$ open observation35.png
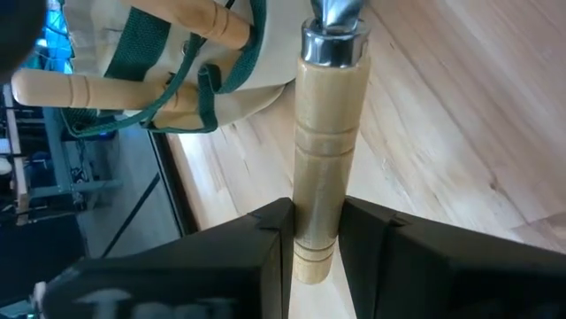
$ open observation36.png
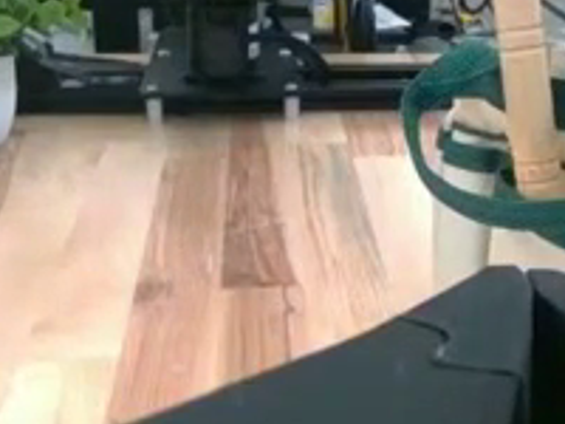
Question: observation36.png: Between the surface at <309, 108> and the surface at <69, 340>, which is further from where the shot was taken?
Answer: The surface at <309, 108>

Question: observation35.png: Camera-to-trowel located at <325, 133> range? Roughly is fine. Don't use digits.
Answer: Eight centimetres

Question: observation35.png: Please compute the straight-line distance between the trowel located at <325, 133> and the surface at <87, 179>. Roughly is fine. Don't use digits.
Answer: Three hundred eighty-two centimetres

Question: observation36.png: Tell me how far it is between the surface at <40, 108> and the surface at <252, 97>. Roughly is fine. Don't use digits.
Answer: Seventeen centimetres

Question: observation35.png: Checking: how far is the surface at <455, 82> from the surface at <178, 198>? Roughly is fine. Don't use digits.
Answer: Thirty-six centimetres

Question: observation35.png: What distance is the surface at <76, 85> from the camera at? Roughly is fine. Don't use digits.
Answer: Fourteen centimetres

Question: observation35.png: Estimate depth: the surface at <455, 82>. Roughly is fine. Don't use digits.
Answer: Seventeen centimetres

